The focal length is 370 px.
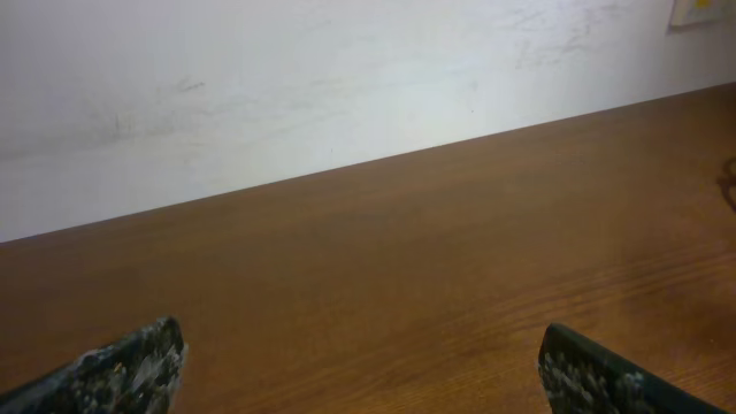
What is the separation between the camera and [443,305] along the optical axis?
340 mm

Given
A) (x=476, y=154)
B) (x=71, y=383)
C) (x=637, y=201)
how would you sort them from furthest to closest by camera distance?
(x=476, y=154)
(x=637, y=201)
(x=71, y=383)

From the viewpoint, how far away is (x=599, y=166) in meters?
0.54

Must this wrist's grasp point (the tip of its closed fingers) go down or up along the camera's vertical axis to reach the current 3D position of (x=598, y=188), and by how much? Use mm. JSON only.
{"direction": "up", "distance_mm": 60}

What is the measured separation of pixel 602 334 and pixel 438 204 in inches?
9.78

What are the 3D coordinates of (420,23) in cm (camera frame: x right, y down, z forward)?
(7.8, -28.4, 57.3)

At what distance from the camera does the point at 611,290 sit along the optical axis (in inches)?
13.09

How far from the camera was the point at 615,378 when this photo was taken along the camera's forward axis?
0.07 metres

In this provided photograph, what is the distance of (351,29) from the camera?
547 mm

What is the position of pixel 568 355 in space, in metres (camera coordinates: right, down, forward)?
(0.046, 0.034, 0.085)

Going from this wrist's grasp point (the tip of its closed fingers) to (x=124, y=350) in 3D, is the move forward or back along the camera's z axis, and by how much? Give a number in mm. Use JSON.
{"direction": "back", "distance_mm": 23}

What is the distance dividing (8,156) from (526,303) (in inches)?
25.74

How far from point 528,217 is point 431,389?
0.851 feet

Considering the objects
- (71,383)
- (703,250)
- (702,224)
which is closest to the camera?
(71,383)

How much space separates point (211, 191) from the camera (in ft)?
1.93

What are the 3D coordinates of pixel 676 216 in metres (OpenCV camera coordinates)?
(0.347, 0.010, 0.417)

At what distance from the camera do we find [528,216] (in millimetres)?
451

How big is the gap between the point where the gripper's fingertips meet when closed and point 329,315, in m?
0.26

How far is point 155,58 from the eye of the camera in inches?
19.24

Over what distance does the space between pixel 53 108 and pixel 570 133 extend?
790 millimetres

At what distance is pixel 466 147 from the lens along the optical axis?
2.164 feet

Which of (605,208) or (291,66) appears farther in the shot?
(291,66)

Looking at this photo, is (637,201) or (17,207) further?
(17,207)

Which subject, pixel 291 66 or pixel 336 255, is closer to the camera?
pixel 336 255

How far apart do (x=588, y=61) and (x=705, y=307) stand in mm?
540

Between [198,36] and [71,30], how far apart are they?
14.2 cm

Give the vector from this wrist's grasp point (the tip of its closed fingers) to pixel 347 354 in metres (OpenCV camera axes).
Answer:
(-0.017, 0.086, 0.209)
